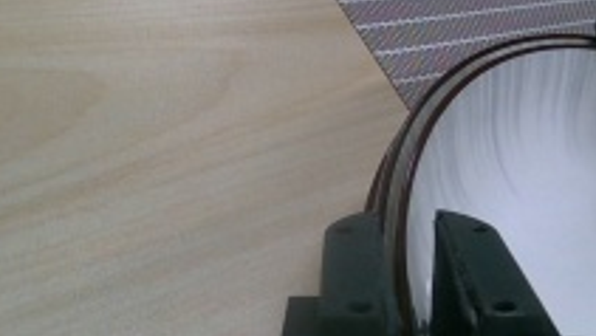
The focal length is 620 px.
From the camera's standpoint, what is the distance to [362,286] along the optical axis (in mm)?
83

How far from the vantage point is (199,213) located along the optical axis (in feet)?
0.516

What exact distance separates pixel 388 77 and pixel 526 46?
0.174 feet

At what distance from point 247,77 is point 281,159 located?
30 mm

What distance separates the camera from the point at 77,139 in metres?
0.161

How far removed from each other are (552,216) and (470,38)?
3.33 inches

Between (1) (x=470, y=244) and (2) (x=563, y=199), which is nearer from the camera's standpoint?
(1) (x=470, y=244)

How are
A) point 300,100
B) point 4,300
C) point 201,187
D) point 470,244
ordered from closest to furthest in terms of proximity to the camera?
point 470,244
point 4,300
point 201,187
point 300,100

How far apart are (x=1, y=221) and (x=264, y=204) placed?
6.2 centimetres

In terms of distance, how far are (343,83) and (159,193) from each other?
7.2 centimetres

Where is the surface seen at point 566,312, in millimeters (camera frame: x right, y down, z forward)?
(76, 40, 164)

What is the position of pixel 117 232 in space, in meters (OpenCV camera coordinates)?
(-0.043, 0.016, 0.148)

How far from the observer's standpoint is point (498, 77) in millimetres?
160

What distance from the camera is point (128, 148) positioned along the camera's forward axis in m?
0.163

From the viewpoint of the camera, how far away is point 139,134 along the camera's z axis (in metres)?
0.166

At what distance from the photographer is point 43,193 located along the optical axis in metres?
0.150

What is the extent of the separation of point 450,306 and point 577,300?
4.12 inches

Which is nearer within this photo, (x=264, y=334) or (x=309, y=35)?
(x=264, y=334)

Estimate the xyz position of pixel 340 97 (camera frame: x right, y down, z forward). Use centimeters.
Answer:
(1.4, -2.2, 19.4)

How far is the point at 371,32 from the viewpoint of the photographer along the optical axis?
0.709 ft

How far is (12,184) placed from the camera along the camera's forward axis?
0.489 feet

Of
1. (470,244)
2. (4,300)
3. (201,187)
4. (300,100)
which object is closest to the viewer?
(470,244)

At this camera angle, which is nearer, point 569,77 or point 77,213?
point 77,213
